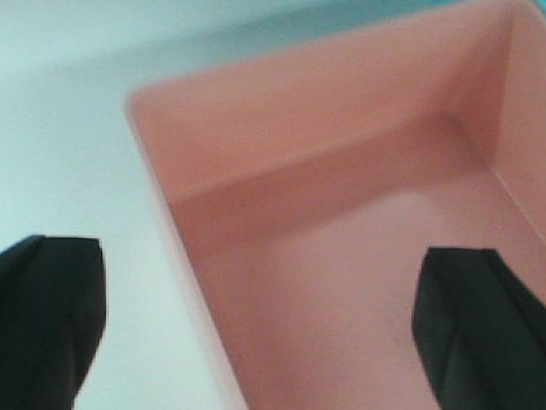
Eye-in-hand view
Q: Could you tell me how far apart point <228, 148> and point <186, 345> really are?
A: Estimated: 11.2 cm.
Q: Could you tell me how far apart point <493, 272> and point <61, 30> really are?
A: Estimated: 40.9 cm.
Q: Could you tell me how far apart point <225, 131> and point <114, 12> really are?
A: Estimated: 17.1 cm.
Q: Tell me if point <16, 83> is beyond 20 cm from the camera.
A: yes
